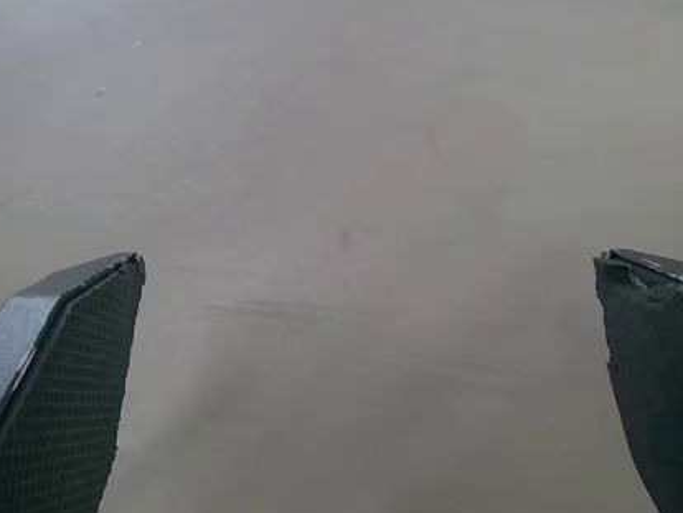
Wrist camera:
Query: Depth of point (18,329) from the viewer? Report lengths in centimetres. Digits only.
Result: 6.9
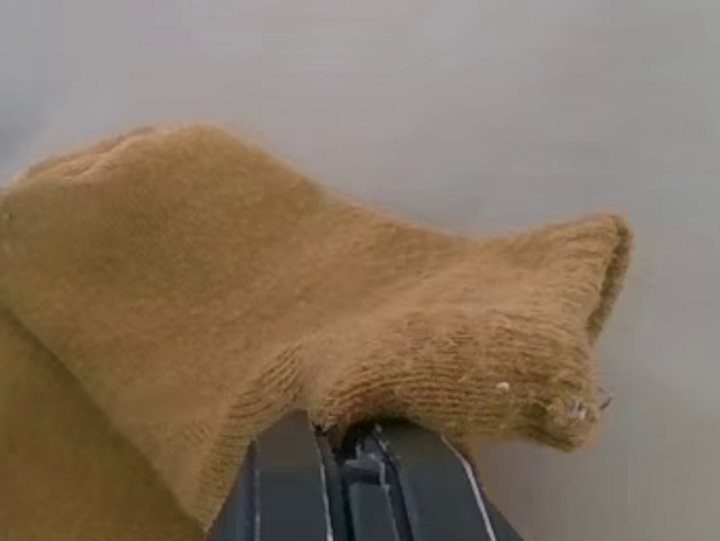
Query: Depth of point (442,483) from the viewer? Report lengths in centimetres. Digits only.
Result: 7.2
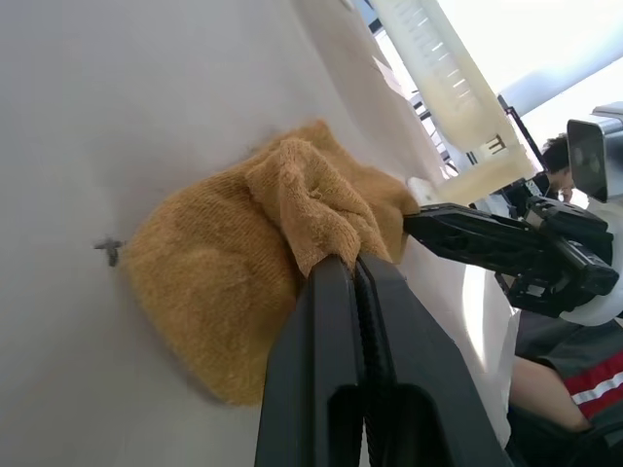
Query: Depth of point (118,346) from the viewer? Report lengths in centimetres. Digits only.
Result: 8.9
